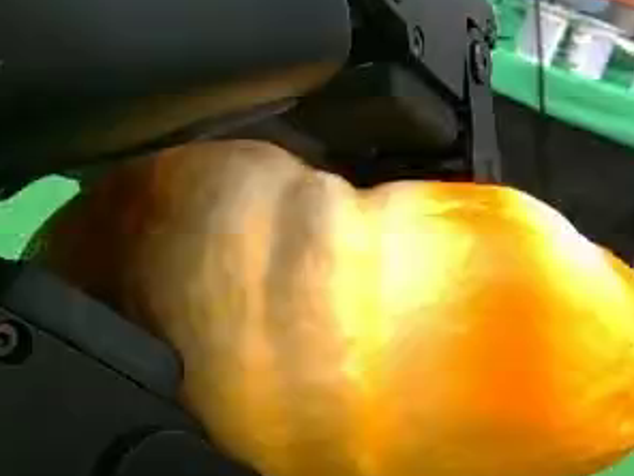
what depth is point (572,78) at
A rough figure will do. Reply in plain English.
Somewhere near 0.94 meters.

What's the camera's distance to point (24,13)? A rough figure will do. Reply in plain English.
Roughly 0.06 meters from the viewpoint.

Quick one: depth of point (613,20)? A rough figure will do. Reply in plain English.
Close to 1.04 meters.

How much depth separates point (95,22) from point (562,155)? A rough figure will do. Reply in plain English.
Roughly 0.90 meters farther from the camera.

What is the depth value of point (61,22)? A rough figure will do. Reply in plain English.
0.07 meters from the camera.

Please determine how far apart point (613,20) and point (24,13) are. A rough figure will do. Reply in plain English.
Approximately 1.08 meters.

